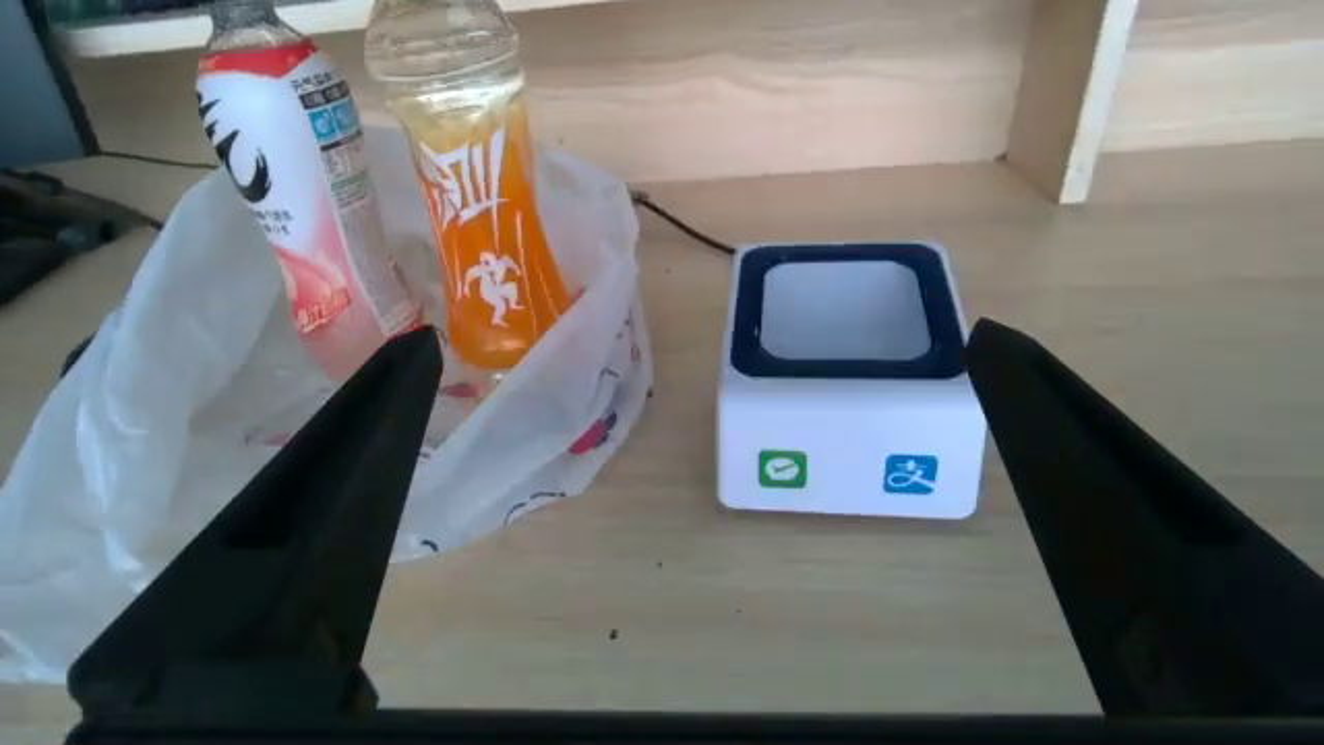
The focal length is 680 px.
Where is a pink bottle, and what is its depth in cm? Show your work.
Position in the image: (290, 187)
Edge pixels: (250, 205), (363, 153)
Apparent size = √((363 − 250)² + (205 − 153)²) = 124 px
Actual size ≈ 6.0 cm
Depth = focal length × actual size / apparent size = 680 × 6.0 / 124 = 32.9 cm
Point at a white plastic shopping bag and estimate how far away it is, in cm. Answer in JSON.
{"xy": [187, 456], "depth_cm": 32.0}
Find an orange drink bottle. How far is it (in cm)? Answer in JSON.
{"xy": [466, 197], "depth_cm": 31.7}
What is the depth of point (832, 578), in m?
0.266
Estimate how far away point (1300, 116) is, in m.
0.568
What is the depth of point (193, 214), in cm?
36.5
